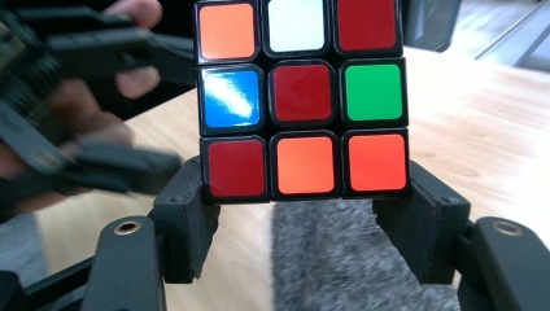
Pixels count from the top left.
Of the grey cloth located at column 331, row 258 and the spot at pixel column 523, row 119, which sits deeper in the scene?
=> spot at pixel column 523, row 119
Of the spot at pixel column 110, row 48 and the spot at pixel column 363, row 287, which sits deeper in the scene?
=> spot at pixel column 363, row 287
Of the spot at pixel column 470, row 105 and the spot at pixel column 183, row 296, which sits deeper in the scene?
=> spot at pixel column 470, row 105
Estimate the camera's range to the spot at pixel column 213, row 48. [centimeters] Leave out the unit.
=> 7.6
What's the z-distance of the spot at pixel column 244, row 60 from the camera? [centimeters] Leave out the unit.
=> 7.6
